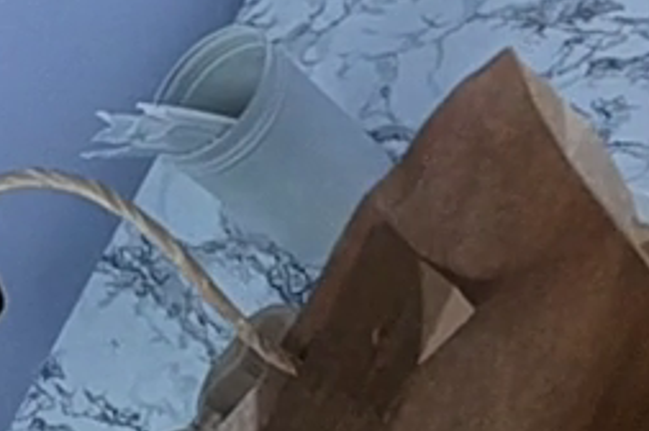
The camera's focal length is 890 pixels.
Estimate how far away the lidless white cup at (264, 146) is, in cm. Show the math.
True span ~ 9.8 cm
Endpoints: (218, 197), (318, 87)
Span in pixels = sqrt((318 - 218)**2 + (197 - 87)**2) = 149 px
Distance = focal length * true span / span in pixels = 890 * 9.8 / 149 = 58.5 cm
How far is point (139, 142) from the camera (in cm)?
51.5
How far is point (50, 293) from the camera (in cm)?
83.9
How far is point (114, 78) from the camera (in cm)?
89.1
